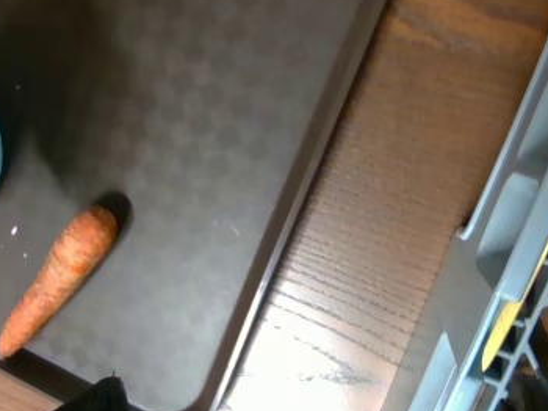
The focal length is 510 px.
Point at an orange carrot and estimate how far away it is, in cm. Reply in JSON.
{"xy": [83, 243], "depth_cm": 27.8}
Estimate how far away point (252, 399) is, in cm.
30.7
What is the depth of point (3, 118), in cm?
30.4
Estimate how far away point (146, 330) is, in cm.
31.0
